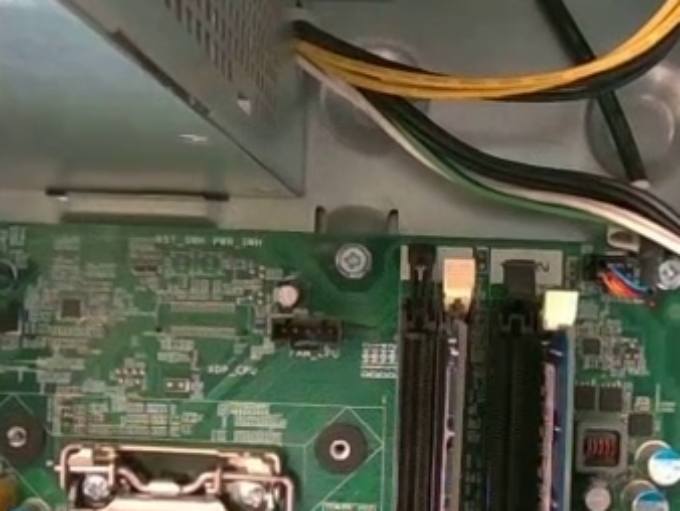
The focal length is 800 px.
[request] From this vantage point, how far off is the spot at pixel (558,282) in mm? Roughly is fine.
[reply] It's 178 mm away.
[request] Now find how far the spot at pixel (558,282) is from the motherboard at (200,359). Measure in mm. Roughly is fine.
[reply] It comes to 84 mm.
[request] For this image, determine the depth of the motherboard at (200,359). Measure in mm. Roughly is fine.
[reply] Estimated at 186 mm.
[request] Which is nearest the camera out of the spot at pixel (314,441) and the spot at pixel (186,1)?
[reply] I'd say the spot at pixel (186,1).
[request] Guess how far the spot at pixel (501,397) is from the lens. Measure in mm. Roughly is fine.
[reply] Around 168 mm.
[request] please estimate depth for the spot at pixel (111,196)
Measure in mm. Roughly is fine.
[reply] The camera is 195 mm from the spot at pixel (111,196).
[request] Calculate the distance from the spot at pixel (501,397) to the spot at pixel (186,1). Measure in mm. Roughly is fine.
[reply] I'd say 109 mm.
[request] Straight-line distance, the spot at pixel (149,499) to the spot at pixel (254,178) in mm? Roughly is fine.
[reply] Close to 78 mm.
